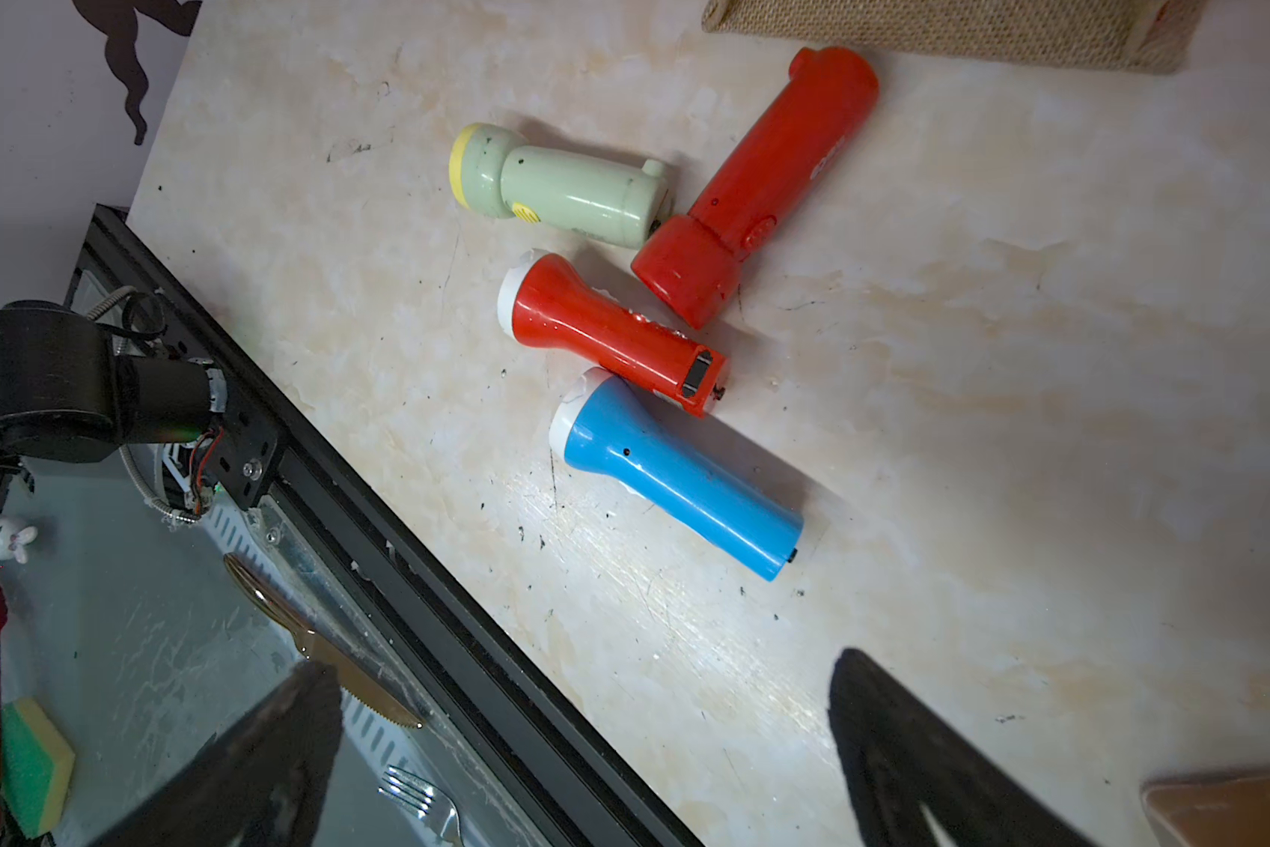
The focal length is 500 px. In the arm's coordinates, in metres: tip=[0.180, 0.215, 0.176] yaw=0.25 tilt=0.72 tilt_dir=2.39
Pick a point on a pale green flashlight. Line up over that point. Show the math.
Pale green flashlight: at (580, 193)
Where the gripper would land: (733, 555)
Error right in the image ~ -0.063 m
Error up in the image ~ 0.167 m
Image right, in the arm's axes = (cos(yaw), sin(yaw)) = (cos(0.25), sin(0.25)) = (0.969, 0.247)
Image up, in the arm's axes = (-sin(yaw), cos(yaw)) = (-0.247, 0.969)
Move = error right * image right + error up * image up = -0.063 * (0.969, 0.247) + 0.167 * (-0.247, 0.969) = (-0.102, 0.146) m
Target = tip + move = (0.180, 0.215) + (-0.102, 0.146) = (0.078, 0.361) m
Distance to move = sqrt((-0.102)**2 + 0.146**2) = 0.178 m
Lined up to begin with (within 0.02 m)? 0.178 >= 0.02, so no
